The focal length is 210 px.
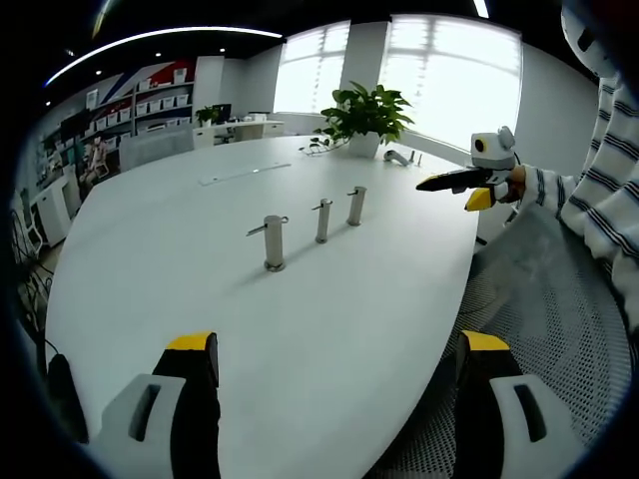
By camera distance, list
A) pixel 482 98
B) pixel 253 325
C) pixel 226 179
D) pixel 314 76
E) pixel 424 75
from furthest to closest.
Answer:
pixel 314 76 > pixel 424 75 > pixel 482 98 > pixel 226 179 > pixel 253 325

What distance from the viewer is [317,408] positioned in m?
0.12

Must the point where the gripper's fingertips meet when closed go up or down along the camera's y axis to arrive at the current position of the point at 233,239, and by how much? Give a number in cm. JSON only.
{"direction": "up", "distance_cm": 6.5}

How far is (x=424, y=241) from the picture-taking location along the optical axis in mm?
349

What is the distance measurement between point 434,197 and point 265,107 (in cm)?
446.7

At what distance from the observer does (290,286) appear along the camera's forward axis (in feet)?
0.75

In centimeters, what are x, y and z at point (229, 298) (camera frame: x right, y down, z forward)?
(-11.1, 5.9, 20.0)

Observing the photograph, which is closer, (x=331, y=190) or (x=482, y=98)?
(x=331, y=190)

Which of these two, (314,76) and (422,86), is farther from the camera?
(314,76)

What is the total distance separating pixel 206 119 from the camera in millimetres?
2375

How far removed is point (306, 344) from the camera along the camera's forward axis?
174mm

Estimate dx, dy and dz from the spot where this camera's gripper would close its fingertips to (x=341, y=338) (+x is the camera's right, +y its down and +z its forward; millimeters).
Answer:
(5, 31, 68)

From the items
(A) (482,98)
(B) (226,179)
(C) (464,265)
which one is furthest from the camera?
(A) (482,98)

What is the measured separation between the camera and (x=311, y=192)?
1.513 feet

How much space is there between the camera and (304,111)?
3.17 metres

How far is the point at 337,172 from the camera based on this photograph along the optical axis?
62.5 cm

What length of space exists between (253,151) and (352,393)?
90.2 centimetres

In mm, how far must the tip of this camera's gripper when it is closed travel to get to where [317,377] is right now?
64

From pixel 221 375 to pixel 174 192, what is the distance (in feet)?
1.53

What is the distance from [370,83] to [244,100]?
3409 mm

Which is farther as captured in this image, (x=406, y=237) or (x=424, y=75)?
(x=424, y=75)

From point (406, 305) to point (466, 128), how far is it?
2.53 metres

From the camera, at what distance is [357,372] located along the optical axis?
6.13 inches

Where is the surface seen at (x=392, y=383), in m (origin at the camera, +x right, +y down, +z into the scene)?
(0.052, 0.121, 0.148)

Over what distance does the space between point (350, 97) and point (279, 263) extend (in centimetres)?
85.9

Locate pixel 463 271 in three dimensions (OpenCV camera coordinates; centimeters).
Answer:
(21.1, 4.6, 29.2)

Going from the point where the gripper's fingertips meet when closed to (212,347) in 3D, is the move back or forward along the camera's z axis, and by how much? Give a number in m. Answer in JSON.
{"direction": "back", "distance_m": 0.033}
